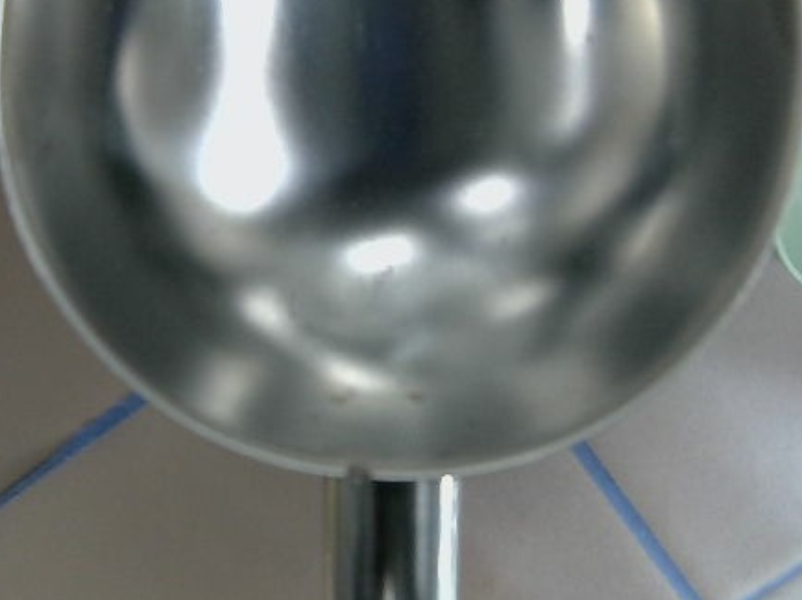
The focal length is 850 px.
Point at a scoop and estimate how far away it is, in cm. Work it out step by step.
Location: (400, 84)
Endpoints: (17, 223), (773, 223)
Span in the image = 773 − 17 = 756 px
Real span ≈ 12.9 cm
Depth = focal length × real span ÷ span in the image = 850 × 12.9 ÷ 756 = 14.5 cm
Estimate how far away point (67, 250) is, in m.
0.14
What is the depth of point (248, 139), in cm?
14.6
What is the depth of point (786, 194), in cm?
14.8
